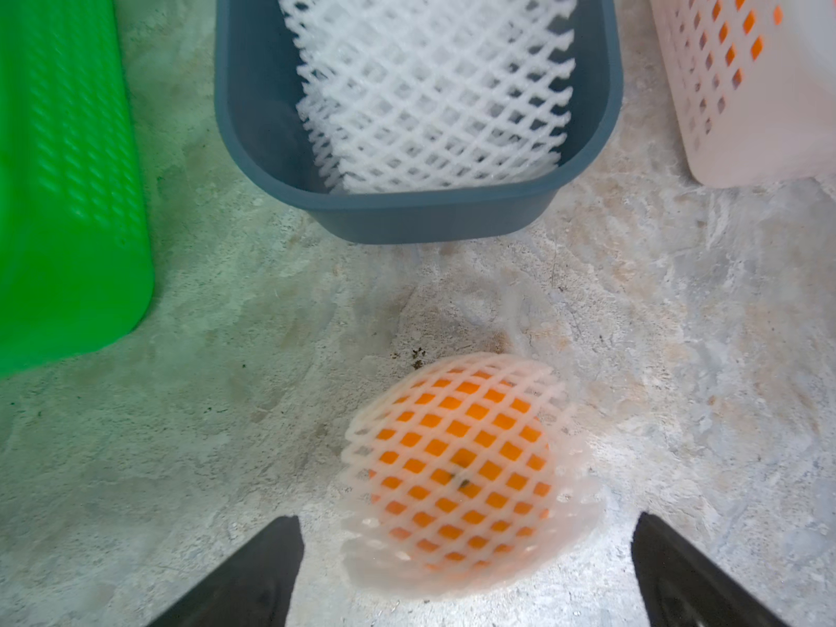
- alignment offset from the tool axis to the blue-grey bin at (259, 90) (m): left: 0.093 and up: 0.106
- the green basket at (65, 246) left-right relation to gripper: left
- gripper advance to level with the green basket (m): 0.073
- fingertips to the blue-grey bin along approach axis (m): 0.123
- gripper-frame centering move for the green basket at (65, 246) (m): left: 0.157 and up: 0.053
